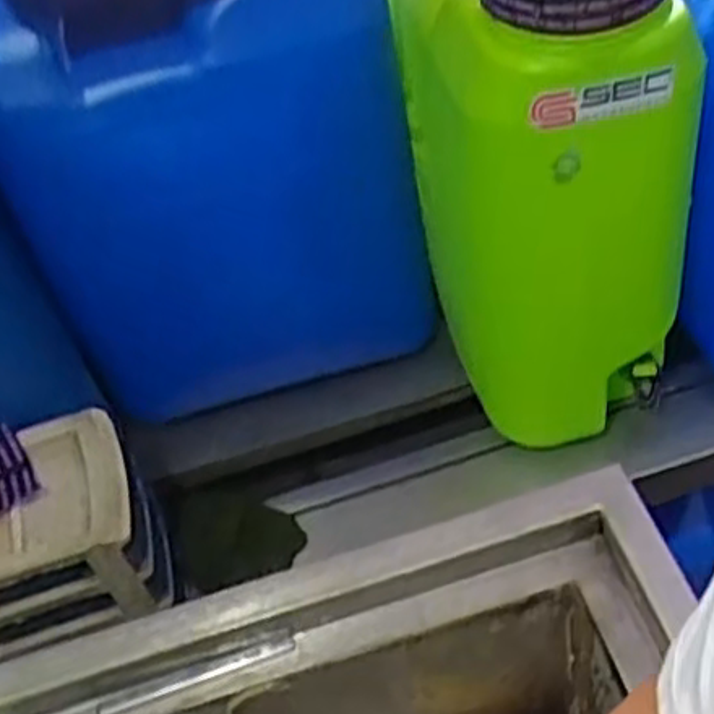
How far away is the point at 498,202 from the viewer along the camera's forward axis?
0.72 meters

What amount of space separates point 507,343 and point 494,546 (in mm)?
319

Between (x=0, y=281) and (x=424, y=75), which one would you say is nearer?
(x=424, y=75)

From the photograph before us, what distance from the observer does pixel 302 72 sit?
824 mm

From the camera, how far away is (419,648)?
58.3cm

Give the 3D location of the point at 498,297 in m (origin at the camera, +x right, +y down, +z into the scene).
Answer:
(0.117, -0.048, 0.828)

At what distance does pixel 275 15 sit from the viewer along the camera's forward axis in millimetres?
780

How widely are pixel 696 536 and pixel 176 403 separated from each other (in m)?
0.61

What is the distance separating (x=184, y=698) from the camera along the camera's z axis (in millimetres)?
569

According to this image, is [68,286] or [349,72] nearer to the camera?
[349,72]

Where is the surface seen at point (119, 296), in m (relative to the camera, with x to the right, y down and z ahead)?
(-0.213, -0.052, 0.957)

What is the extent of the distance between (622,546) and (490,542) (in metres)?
0.08

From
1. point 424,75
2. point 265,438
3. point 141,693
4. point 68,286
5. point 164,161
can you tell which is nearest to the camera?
point 141,693

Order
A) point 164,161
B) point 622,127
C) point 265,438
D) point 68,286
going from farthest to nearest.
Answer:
1. point 265,438
2. point 68,286
3. point 164,161
4. point 622,127

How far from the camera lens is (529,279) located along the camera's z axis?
2.683 feet

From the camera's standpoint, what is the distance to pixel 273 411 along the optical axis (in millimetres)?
1061

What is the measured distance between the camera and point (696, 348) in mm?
956

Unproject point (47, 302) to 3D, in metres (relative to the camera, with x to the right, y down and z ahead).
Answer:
(-0.269, -0.044, 0.931)

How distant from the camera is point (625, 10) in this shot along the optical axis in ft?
2.15

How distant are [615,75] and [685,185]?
0.547 feet

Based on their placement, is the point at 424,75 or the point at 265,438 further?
the point at 265,438

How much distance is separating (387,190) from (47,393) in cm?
35.4

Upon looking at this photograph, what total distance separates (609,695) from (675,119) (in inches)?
16.35
